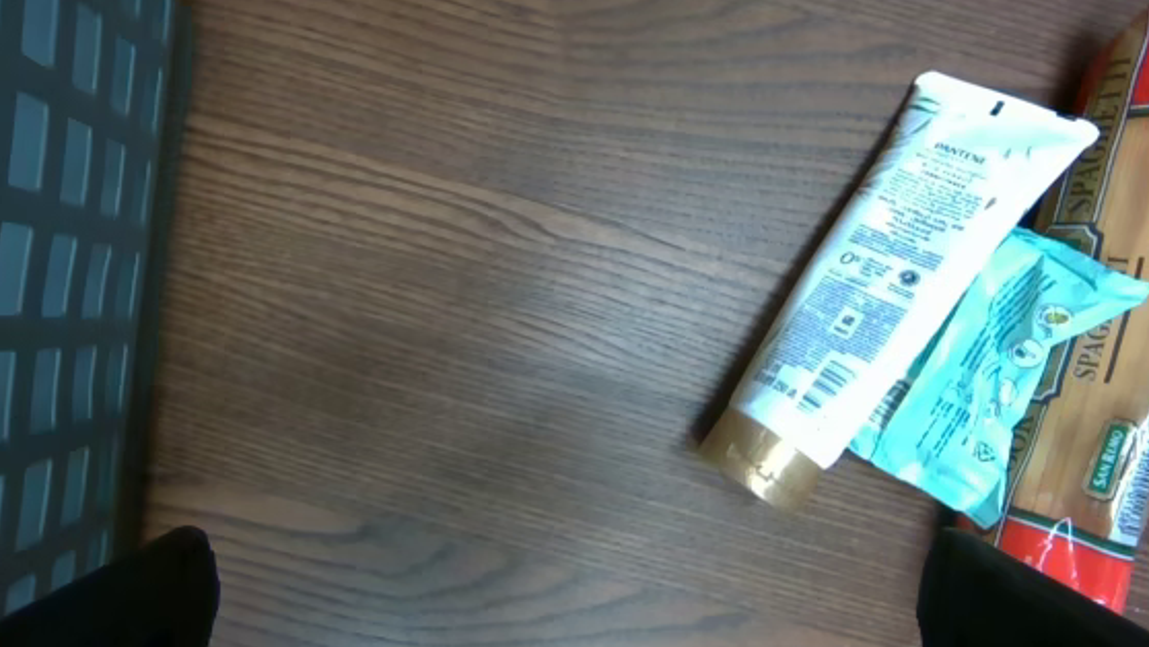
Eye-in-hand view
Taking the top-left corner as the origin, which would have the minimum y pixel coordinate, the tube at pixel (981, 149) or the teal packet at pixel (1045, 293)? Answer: the tube
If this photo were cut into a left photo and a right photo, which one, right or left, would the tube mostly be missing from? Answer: left
